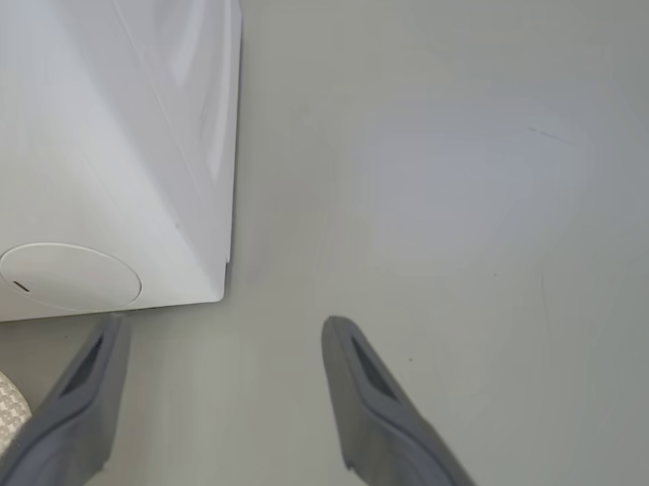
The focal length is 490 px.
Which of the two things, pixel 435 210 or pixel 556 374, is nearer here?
pixel 556 374

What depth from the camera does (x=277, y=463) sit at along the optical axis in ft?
1.121

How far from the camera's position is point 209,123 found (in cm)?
40.3

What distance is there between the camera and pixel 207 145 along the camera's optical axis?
1.276 feet

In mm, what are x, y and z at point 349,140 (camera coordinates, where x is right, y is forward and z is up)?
(22, 495, 101)

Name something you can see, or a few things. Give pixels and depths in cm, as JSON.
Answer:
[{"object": "round cap", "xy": [68, 276], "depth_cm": 33.9}]

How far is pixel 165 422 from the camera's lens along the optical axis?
0.362 meters

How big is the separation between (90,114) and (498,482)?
32.4cm

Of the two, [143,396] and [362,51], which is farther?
[362,51]

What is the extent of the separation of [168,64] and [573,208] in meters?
0.328

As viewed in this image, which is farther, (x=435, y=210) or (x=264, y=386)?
(x=435, y=210)

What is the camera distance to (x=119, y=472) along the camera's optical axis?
13.53 inches

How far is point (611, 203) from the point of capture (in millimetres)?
427

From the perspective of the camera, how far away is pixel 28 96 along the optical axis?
204 mm

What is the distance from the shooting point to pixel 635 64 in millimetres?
500

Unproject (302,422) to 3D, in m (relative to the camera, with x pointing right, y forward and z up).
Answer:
(-0.016, 0.356, -0.129)

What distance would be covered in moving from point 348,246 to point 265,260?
7.2cm

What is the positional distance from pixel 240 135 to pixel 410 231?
0.209 metres
